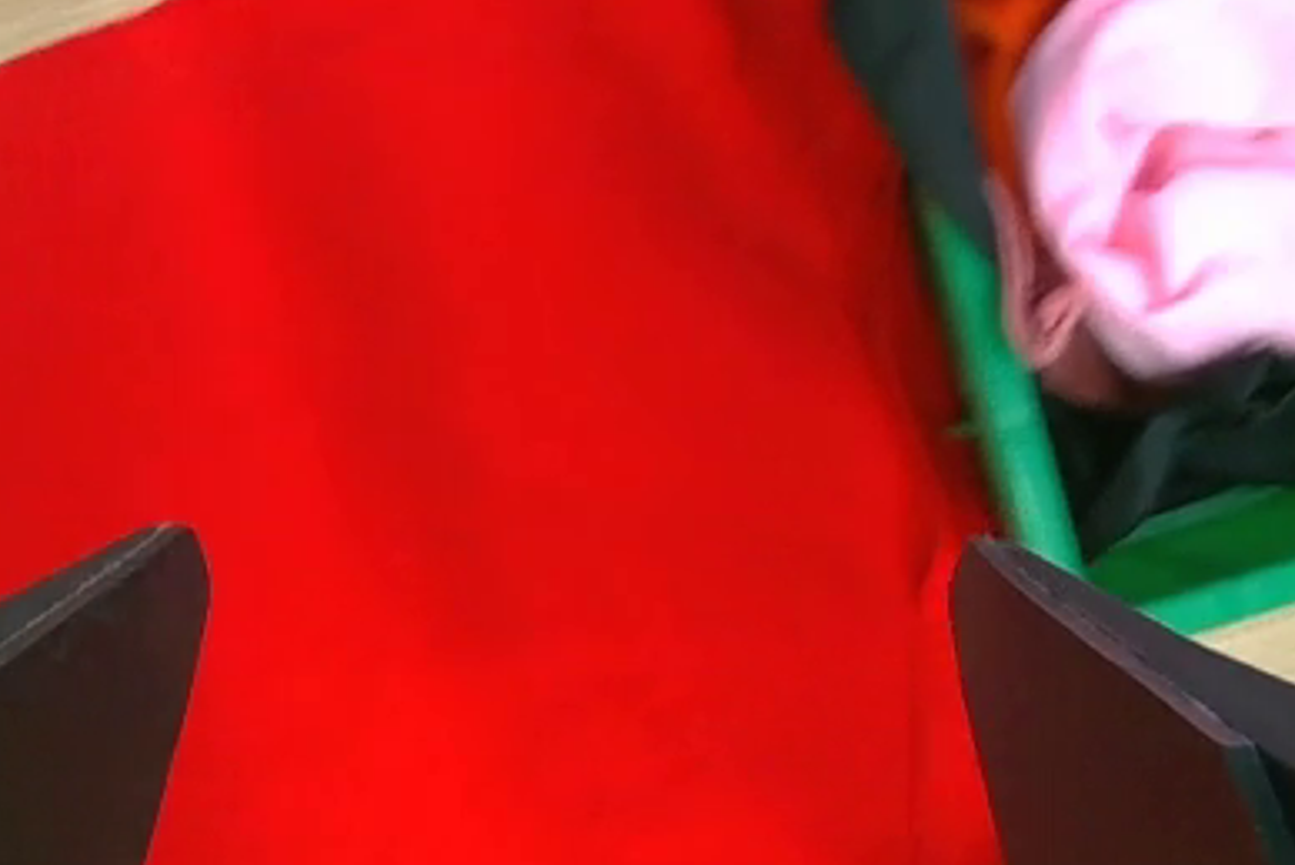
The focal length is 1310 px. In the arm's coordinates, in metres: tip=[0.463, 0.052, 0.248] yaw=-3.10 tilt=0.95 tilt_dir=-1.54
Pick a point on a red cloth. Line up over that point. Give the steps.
Red cloth: at (458, 265)
Spot straight below the gripper: (573, 530)
Offset right in the picture ≈ -0.034 m
Offset up in the picture ≈ 0.075 m
Picture right, in the arm's axes = (cos(yaw), sin(yaw)) = (cos(-3.10), sin(-3.10)) = (-0.999, -0.042)
Picture up, in the arm's axes = (-sin(yaw), cos(yaw)) = (0.042, -0.999)
Move = offset right × picture right + offset up × picture up = -0.034 × (-0.999, -0.042) + 0.075 × (0.042, -0.999) = (0.037, -0.073) m
New position = tip + move = (0.463, 0.052) + (0.037, -0.073) = (0.500, -0.021) m
Distance to move = √(0.037² + (-0.073)²) = 0.082 m
Already lined up (within 0.02 m)? 0.082 ≥ 0.02, so no
